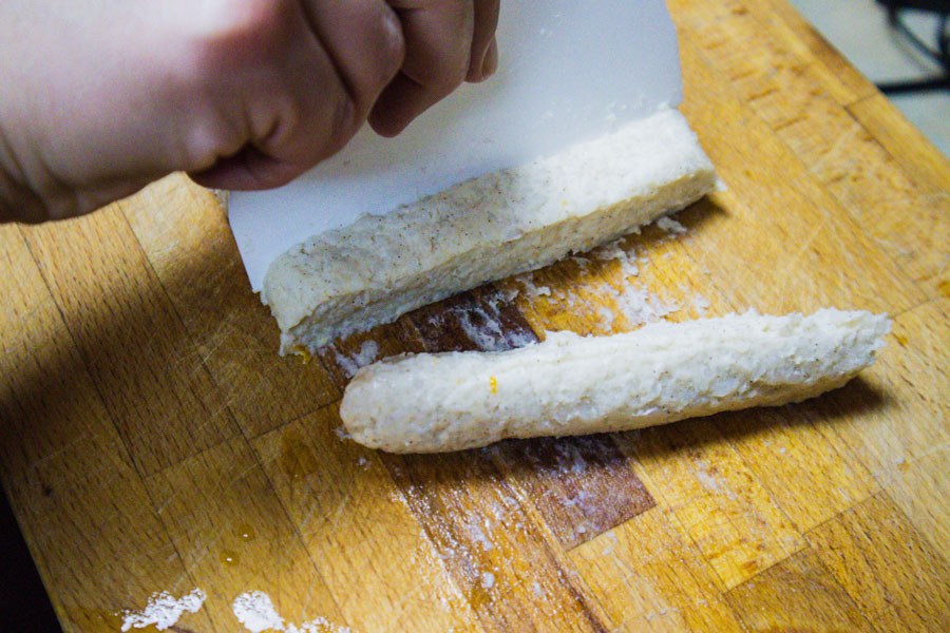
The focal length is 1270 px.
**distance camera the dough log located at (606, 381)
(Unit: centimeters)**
30.3 cm.

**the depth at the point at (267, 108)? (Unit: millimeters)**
256 mm.

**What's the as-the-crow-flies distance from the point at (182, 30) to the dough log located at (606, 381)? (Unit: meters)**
0.128 m.

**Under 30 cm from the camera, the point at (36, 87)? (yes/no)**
Yes.

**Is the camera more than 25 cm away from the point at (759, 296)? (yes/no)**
Yes.

